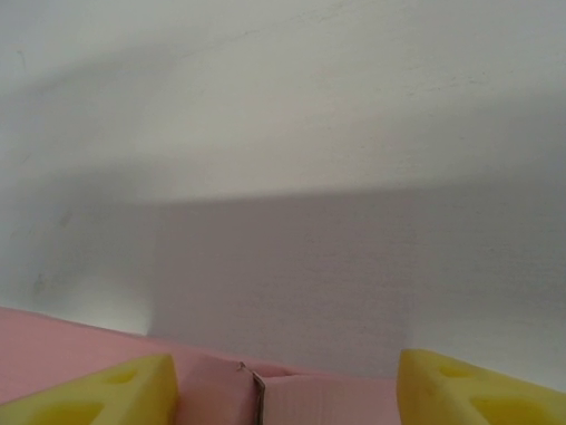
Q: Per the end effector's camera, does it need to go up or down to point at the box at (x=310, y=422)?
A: down
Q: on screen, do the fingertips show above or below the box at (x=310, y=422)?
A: above
